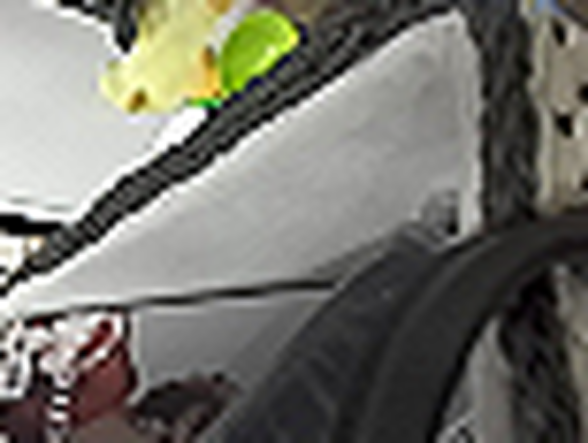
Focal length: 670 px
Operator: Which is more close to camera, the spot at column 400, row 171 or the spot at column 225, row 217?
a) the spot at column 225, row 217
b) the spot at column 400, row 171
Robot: b) the spot at column 400, row 171
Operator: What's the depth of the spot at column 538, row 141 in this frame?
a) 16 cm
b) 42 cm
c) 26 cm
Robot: a) 16 cm
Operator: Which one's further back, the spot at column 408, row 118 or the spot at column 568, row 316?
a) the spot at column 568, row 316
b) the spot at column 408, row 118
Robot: b) the spot at column 408, row 118
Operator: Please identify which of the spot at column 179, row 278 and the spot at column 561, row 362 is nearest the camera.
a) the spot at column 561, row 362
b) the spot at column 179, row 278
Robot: a) the spot at column 561, row 362
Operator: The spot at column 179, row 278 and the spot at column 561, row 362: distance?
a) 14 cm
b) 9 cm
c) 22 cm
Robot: c) 22 cm
